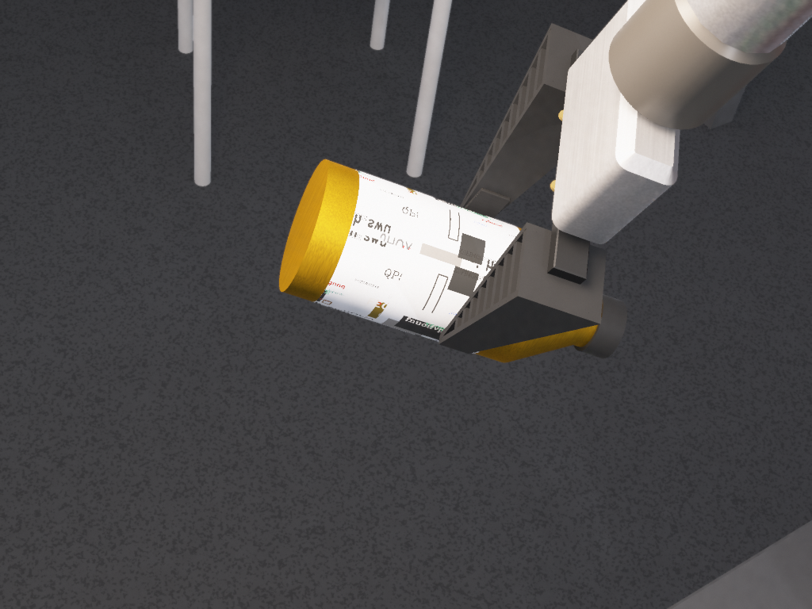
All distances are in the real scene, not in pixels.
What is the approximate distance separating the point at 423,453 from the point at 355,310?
1259 millimetres

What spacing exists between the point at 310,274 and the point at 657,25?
0.658 ft

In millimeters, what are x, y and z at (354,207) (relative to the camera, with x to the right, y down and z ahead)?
(-23, -42, 530)

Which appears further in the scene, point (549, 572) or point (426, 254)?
point (549, 572)

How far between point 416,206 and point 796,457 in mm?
1480

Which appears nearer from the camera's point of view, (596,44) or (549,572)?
(596,44)

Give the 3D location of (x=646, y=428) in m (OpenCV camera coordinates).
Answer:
(0.370, 0.191, 1.873)

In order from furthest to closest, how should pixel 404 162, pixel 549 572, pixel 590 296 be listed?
pixel 404 162
pixel 549 572
pixel 590 296

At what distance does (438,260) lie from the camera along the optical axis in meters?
0.538

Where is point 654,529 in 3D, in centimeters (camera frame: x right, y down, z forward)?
(35.8, 32.3, 175.0)

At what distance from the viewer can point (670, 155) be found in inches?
16.44

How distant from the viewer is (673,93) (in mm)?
403

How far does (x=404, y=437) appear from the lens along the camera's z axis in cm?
180.6

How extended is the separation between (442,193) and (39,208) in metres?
0.695

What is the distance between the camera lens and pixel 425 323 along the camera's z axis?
1.809 feet

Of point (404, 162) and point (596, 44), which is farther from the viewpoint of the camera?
point (404, 162)

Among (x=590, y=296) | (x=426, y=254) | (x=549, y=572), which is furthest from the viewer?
(x=549, y=572)

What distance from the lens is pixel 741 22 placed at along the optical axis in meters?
0.372

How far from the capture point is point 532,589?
1.660 meters

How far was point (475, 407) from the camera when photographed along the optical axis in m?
1.860

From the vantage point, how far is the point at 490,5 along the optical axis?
2599 millimetres

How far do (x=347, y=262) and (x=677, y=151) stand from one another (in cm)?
16.4

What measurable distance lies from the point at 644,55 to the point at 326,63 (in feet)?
6.698
